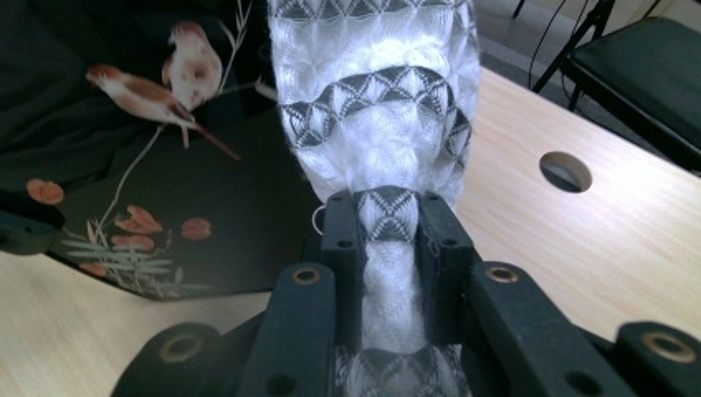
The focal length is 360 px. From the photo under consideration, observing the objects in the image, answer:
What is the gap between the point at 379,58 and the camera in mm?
98

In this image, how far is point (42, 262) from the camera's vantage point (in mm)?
262

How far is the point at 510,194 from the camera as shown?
318 millimetres

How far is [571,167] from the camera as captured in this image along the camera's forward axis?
34.9cm

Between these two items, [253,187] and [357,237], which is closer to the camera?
[357,237]

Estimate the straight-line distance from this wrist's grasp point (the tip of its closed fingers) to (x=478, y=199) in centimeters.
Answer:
22.6

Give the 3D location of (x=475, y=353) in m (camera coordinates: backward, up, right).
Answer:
(-0.070, -0.030, 0.025)

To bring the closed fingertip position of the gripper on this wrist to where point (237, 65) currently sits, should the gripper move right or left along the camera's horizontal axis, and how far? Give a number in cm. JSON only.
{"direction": "left", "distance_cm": 5.3}

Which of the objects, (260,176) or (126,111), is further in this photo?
(260,176)

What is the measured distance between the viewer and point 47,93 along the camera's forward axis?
5.24 inches

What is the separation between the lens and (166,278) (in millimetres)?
226

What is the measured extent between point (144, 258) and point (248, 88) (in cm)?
12.8

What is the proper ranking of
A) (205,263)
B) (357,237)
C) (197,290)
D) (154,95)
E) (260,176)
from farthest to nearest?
(197,290) > (205,263) > (260,176) > (154,95) > (357,237)

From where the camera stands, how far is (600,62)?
84.8 centimetres

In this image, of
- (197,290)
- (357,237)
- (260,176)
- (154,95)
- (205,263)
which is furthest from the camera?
(197,290)

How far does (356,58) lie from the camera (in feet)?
0.331

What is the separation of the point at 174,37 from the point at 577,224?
32.4 centimetres

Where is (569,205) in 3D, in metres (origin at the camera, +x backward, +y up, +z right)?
(-0.316, -0.007, 0.194)

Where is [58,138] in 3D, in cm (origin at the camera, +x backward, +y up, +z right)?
(-14.7, 2.5, -12.0)

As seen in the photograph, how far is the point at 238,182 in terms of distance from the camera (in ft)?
0.585

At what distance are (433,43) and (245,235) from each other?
5.99 inches

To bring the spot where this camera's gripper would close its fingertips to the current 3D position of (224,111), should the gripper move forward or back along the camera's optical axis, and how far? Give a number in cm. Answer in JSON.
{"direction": "forward", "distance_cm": 3.9}

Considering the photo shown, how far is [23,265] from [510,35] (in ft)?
5.868

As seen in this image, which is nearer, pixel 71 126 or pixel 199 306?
pixel 71 126

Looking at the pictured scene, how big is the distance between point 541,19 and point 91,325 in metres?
1.997

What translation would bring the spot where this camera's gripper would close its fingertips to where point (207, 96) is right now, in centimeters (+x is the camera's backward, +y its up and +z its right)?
(-3.3, 4.8, -6.7)

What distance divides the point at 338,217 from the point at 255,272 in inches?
6.57
